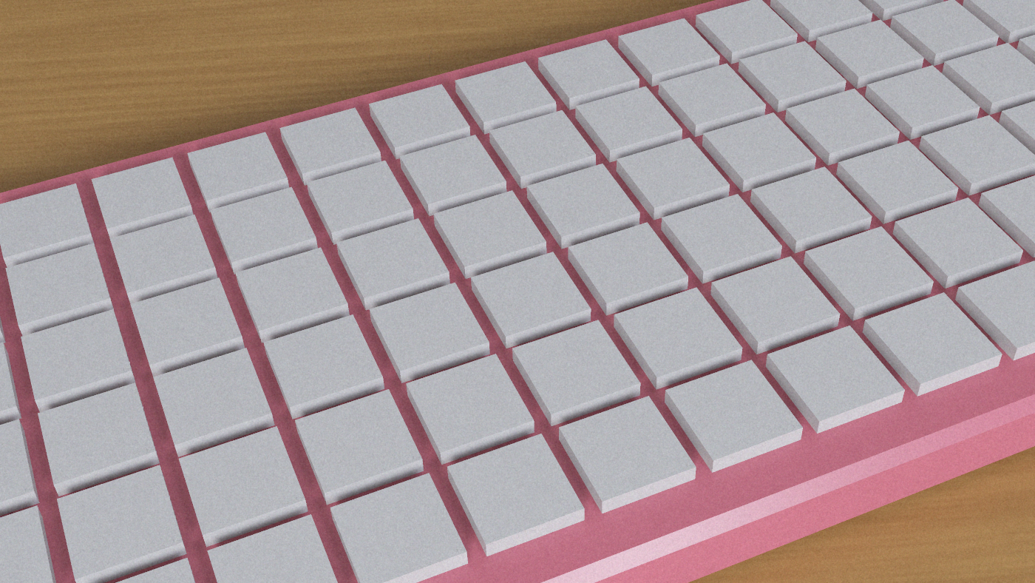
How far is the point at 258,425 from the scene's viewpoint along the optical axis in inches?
8.66

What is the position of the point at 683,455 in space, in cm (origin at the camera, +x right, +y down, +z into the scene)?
(2.6, 2.5, 21.0)

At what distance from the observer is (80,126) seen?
0.305m

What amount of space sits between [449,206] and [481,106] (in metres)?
0.029

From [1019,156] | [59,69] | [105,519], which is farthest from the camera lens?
[59,69]

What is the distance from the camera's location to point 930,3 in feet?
0.991

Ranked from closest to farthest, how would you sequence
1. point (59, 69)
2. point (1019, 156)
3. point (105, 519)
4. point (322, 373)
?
point (105, 519) → point (322, 373) → point (1019, 156) → point (59, 69)

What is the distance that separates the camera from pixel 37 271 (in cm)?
24.5

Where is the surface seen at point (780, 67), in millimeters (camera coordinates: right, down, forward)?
(55, -47, 283)

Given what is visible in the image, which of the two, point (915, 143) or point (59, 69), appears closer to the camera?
point (915, 143)

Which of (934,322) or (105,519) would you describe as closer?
(105,519)

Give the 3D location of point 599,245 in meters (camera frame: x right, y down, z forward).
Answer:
(0.015, -0.008, 0.246)

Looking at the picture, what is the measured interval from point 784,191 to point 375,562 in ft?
0.354

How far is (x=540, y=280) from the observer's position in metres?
0.240

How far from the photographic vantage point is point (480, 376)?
0.734ft

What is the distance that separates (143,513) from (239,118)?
123 mm

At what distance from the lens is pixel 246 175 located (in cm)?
26.3

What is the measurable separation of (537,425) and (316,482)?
37mm

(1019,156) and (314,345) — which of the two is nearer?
(314,345)

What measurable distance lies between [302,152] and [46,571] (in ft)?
0.331

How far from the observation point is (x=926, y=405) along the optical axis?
0.722ft

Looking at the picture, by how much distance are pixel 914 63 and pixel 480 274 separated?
109mm

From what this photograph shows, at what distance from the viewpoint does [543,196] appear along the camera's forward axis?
25.6 centimetres
